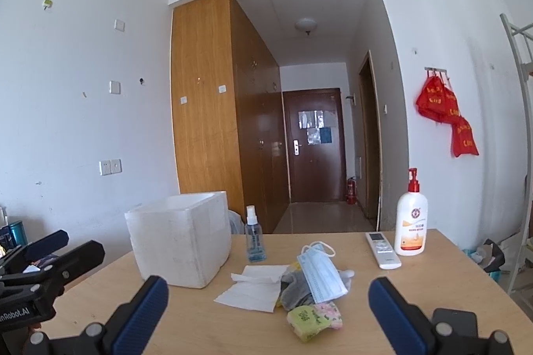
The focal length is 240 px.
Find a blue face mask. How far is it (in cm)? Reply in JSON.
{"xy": [325, 282], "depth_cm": 33.5}
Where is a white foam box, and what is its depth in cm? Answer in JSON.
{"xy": [181, 239], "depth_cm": 41.8}
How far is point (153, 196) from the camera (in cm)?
165.4
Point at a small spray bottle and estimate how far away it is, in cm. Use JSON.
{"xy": [255, 245], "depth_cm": 54.2}
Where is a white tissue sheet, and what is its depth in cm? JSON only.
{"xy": [255, 289], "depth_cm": 40.5}
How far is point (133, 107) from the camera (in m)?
1.380
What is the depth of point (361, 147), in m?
3.199
